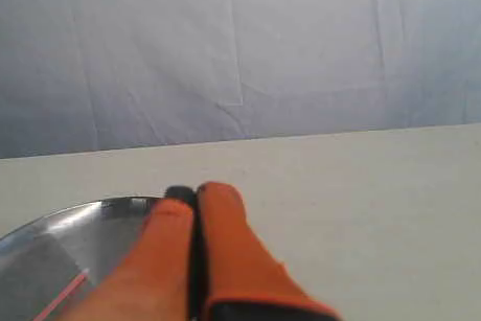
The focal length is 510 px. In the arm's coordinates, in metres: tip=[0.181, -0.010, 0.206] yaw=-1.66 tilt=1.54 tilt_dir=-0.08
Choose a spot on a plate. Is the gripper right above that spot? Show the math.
Plate: at (2, 269)
Going straight down, the gripper lands: below the picture
Offset right in the picture ≈ -0.215 m
Offset up in the picture ≈ 0.295 m
Picture right, in the arm's axes = (cos(yaw), sin(yaw)) = (cos(-1.66), sin(-1.66)) = (-0.089, -0.996)
Picture up, in the arm's axes = (-sin(yaw), cos(yaw)) = (0.996, -0.089)
Move = offset right * picture right + offset up * picture up = -0.215 * (-0.089, -0.996) + 0.295 * (0.996, -0.089) = (0.313, 0.188) m
New position = tip + move = (0.181, -0.010) + (0.313, 0.188) = (0.494, 0.178) m
Length of the move = sqrt(0.313^2 + 0.188^2) = 0.365 m
Lined up (within 0.02 m)? 0.365 >= 0.02, so no
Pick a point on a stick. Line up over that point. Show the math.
Stick: at (49, 310)
Going straight down, the gripper lands: below the picture
Offset right in the picture ≈ -0.154 m
Offset up in the picture ≈ 0.236 m
Picture right, in the arm's axes = (cos(yaw), sin(yaw)) = (cos(-1.66), sin(-1.66)) = (-0.089, -0.996)
Picture up, in the arm's axes = (-sin(yaw), cos(yaw)) = (0.996, -0.089)
Move = offset right * picture right + offset up * picture up = -0.154 * (-0.089, -0.996) + 0.236 * (0.996, -0.089) = (0.249, 0.132) m
New position = tip + move = (0.181, -0.010) + (0.249, 0.132) = (0.430, 0.122) m
Length of the move = sqrt(0.249^2 + 0.132^2) = 0.282 m
Lined up before moving (within 0.02 m)? 0.282 >= 0.02, so no
